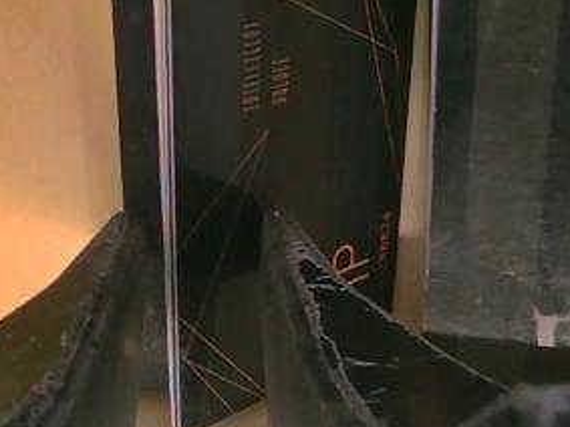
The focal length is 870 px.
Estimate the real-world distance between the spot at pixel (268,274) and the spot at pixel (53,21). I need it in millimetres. 55
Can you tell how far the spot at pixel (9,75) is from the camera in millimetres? 140
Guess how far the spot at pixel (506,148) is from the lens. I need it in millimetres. 153
